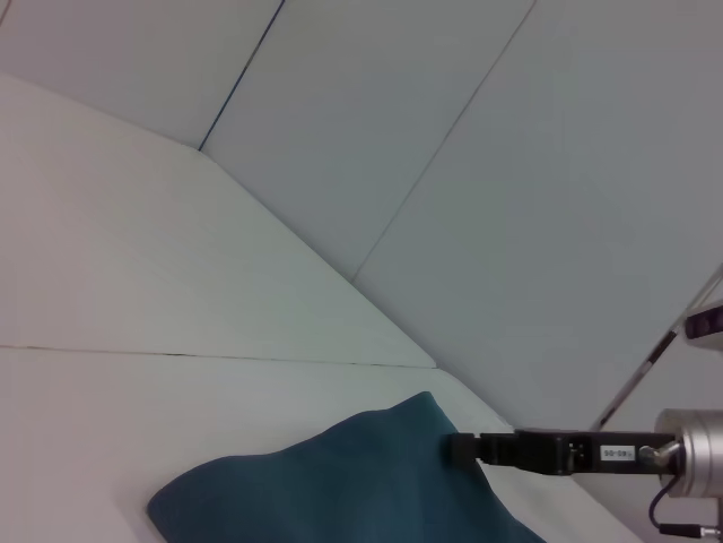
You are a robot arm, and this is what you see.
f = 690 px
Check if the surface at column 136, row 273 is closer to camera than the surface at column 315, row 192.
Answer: Yes
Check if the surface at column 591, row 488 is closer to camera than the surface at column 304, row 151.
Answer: Yes
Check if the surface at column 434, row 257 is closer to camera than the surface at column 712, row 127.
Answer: No
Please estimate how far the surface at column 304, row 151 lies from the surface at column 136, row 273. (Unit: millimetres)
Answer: Approximately 524 millimeters
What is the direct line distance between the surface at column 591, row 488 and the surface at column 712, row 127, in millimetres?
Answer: Approximately 431 millimeters
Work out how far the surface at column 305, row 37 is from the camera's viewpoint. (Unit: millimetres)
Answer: Approximately 1081 millimeters
